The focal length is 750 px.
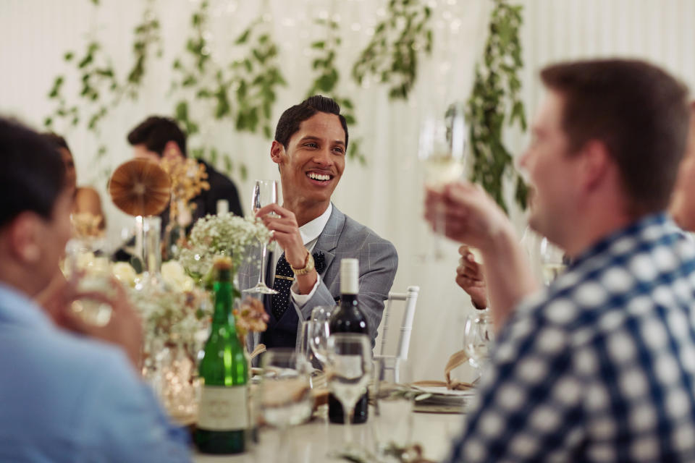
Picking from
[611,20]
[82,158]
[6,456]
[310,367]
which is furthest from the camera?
[82,158]

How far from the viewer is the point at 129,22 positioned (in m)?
4.80

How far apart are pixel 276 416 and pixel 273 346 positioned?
135 centimetres

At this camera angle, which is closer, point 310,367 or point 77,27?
point 310,367

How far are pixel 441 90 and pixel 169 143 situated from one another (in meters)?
1.56

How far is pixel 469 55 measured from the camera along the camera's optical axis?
4.29 m

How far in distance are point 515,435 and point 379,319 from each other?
1.72 m

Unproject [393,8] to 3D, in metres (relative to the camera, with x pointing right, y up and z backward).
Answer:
(0.26, 1.27, -4.27)

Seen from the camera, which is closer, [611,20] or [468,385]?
[468,385]

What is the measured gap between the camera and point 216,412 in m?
1.38

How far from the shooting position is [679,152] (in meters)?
1.08

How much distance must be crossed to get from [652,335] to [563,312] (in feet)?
0.36

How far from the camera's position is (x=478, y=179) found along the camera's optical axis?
13.6 feet

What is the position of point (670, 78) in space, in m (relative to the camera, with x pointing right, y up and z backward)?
(0.46, 0.22, -1.06)

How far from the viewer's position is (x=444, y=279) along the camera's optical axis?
4270 mm

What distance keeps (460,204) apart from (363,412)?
587mm

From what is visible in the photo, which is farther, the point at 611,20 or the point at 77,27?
the point at 77,27

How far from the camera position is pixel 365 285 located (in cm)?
266

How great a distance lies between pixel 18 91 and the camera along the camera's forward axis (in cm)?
524

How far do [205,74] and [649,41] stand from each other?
257 cm

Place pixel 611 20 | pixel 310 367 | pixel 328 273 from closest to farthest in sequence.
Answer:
1. pixel 310 367
2. pixel 328 273
3. pixel 611 20

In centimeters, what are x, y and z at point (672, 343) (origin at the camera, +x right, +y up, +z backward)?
(40, -14, -92)

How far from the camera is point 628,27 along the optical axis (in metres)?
4.14
